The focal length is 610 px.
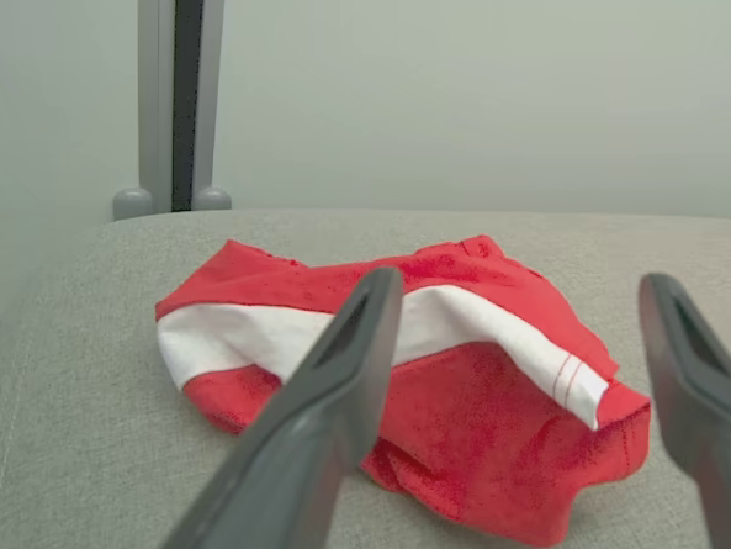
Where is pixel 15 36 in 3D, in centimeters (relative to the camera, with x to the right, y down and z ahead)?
(-30.9, -21.5, 61.9)

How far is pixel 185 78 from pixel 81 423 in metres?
0.473

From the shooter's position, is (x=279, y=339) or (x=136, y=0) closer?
(x=279, y=339)

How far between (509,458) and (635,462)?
0.157 feet

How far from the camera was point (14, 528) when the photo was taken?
10.51 inches

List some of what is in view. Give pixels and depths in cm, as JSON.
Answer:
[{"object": "red white-striped fabric garment", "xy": [492, 436], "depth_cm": 22.5}]

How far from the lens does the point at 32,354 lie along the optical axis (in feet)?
1.184

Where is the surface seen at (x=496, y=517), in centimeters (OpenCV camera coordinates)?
(4.7, 8.9, 21.8)

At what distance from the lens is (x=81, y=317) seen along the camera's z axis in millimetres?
376

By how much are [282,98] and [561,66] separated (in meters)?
0.374

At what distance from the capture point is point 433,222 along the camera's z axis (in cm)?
50.6

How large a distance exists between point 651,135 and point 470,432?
857mm

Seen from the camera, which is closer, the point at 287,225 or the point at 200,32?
the point at 287,225

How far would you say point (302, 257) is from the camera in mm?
426

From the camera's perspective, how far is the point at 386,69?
2.405 feet

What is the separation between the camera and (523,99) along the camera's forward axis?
31.81 inches

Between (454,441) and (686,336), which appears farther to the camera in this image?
(454,441)

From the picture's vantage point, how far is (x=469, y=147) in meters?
0.828
